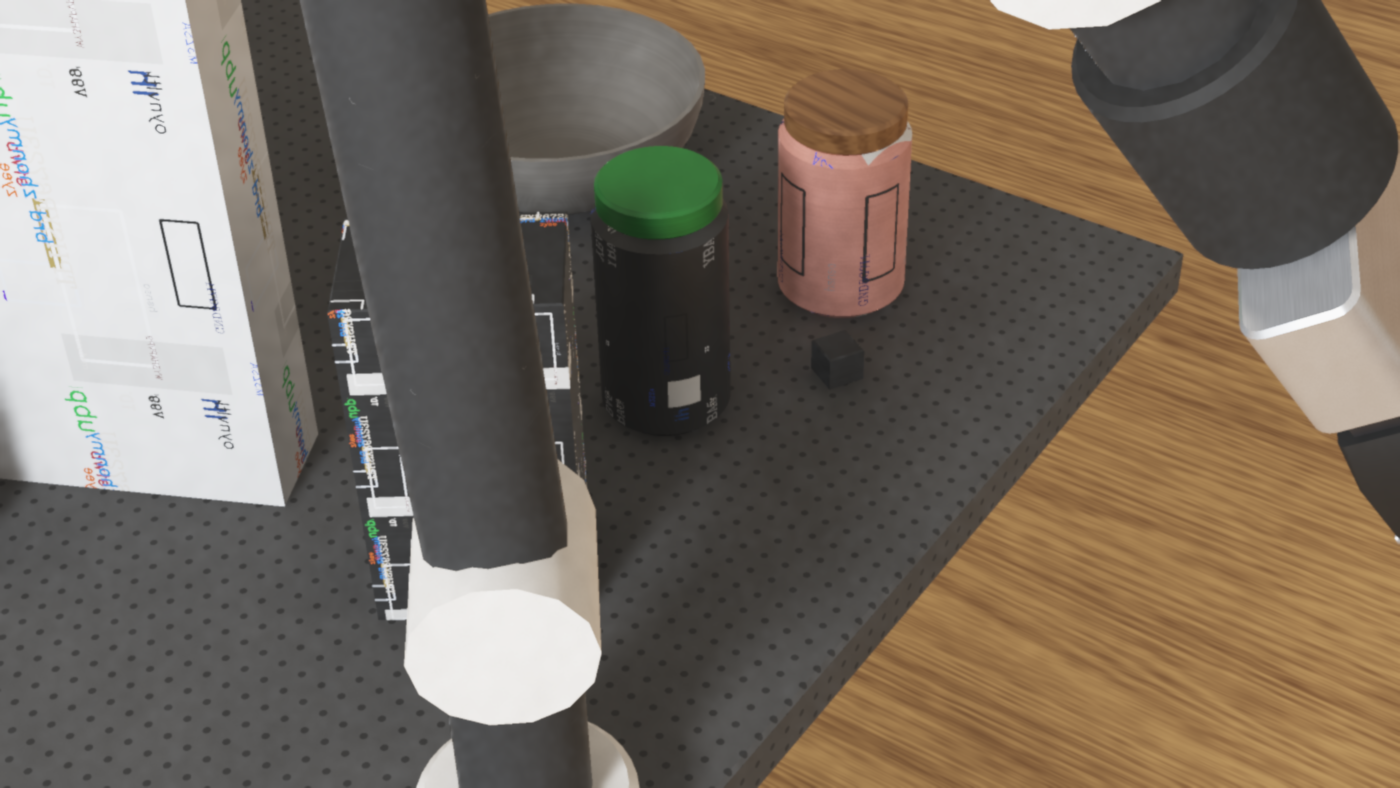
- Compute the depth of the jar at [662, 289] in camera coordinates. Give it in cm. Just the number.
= 97.4
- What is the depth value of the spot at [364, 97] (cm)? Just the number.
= 59.1
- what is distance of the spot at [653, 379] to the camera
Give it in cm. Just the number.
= 100.9
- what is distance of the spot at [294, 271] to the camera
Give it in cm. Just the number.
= 115.3
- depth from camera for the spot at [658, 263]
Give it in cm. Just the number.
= 96.4
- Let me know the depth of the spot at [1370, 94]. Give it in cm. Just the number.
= 60.4
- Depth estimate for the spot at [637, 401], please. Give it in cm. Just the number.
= 102.1
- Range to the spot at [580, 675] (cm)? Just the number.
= 73.0
